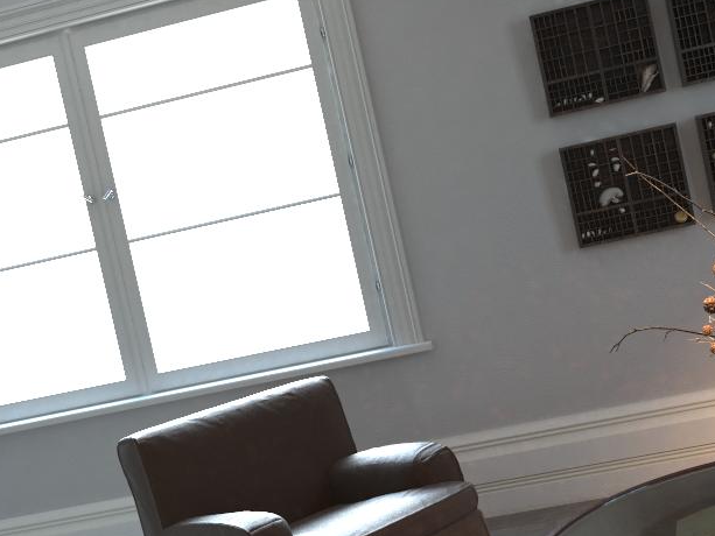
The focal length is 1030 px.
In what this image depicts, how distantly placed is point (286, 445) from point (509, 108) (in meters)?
1.66

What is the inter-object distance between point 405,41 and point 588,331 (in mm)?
1419

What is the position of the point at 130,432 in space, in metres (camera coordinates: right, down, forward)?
(-1.00, 0.73, 4.62)

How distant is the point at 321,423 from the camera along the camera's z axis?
3.67 m

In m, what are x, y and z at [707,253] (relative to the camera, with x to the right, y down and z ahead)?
(1.41, -0.06, 4.11)

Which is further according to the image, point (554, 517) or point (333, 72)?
point (333, 72)

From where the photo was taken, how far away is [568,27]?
4131 millimetres

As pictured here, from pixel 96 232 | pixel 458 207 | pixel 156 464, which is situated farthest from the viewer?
pixel 96 232

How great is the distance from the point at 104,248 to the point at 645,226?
2.33 m

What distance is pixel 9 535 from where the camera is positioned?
4.74m

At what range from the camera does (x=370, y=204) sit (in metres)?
4.34

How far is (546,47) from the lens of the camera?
415 centimetres

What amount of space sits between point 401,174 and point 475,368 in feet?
2.86

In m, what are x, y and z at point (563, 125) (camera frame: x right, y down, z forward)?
(0.84, -0.58, 4.18)

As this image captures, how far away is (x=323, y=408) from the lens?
3696mm

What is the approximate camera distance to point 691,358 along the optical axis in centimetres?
416

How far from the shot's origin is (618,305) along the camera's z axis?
419cm

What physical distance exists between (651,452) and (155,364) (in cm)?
216

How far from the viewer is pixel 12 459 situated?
4730 millimetres

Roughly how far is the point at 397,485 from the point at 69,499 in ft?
6.54

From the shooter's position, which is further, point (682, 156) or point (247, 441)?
point (682, 156)

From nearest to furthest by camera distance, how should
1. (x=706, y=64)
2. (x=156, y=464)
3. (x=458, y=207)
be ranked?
(x=156, y=464) < (x=706, y=64) < (x=458, y=207)

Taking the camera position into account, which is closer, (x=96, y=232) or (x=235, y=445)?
(x=235, y=445)
